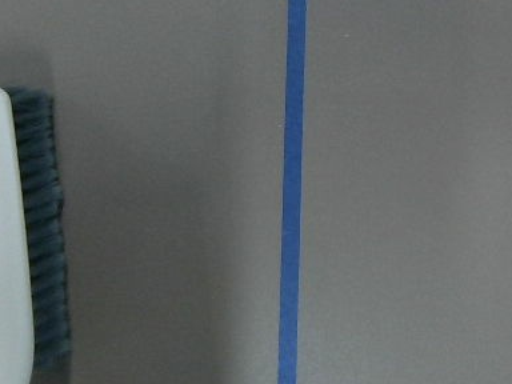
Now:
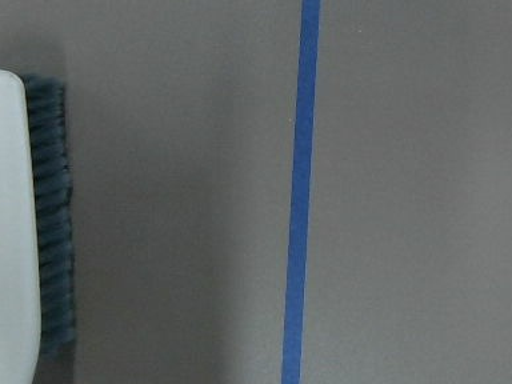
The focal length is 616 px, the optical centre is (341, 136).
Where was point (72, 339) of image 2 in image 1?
[67, 350]
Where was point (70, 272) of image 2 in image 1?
[63, 284]
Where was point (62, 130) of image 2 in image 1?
[51, 142]
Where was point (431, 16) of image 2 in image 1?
[418, 18]
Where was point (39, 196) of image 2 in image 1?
[29, 209]
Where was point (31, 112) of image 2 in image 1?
[19, 126]
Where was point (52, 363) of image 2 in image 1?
[48, 375]
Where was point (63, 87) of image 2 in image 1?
[51, 99]
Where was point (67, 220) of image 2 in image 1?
[58, 232]
